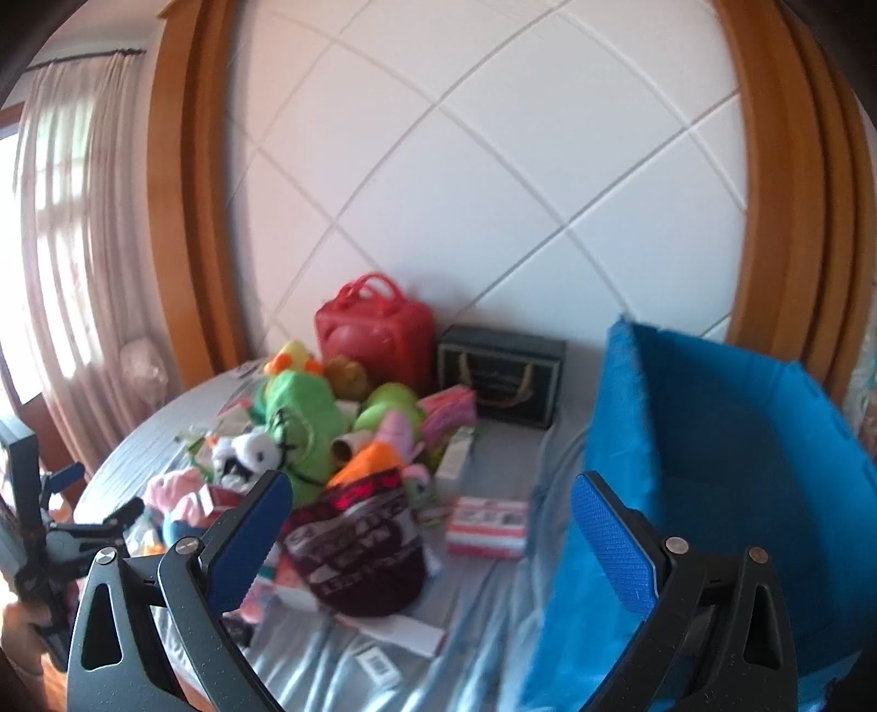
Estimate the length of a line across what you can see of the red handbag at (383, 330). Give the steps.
Physical size ≈ 21.3 cm
Endpoints: (365, 369), (402, 293)
Size in pixels = √((402 − 365)² + (369 − 293)²) = 85 px
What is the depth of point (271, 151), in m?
0.752
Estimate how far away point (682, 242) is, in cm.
62.0
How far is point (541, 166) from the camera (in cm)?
64.5
